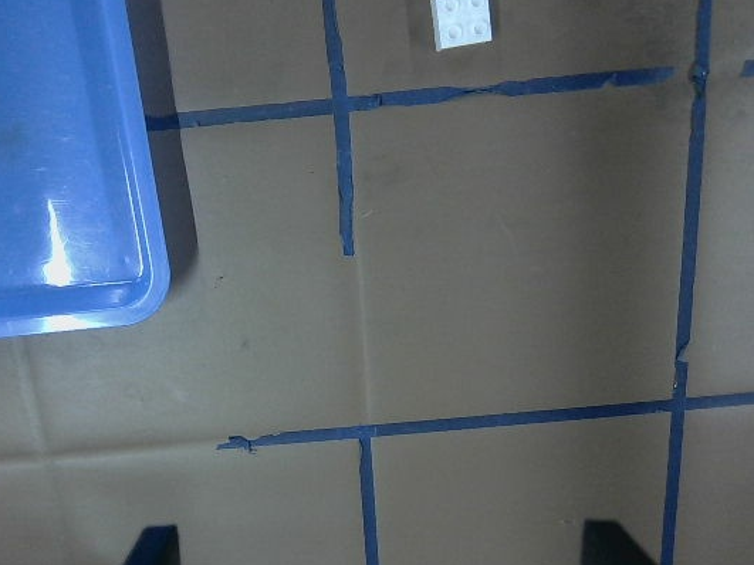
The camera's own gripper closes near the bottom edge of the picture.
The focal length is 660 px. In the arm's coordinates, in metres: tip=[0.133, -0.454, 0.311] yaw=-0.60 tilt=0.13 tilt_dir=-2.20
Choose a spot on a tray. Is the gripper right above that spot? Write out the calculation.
Tray: pixel (0, 129)
Where the gripper would land: (347, 283)
Gap right in the image ≈ -0.231 m
Gap up in the image ≈ 0.110 m
Image right, in the arm's axes = (cos(yaw), sin(yaw)) = (cos(-0.60), sin(-0.60)) = (0.825, -0.565)
Image up, in the arm's axes = (-sin(yaw), cos(yaw)) = (0.565, 0.825)
Move = gap right × image right + gap up × image up = -0.231 × (0.825, -0.565) + 0.110 × (0.565, 0.825) = (-0.128, 0.221) m
New position = tip + move = (0.133, -0.454) + (-0.128, 0.221) = (0.005, -0.233) m
Distance to move = √((-0.128)² + 0.221²) = 0.255 m
Lined up (within 0.02 m)? 0.255 ≥ 0.02, so no
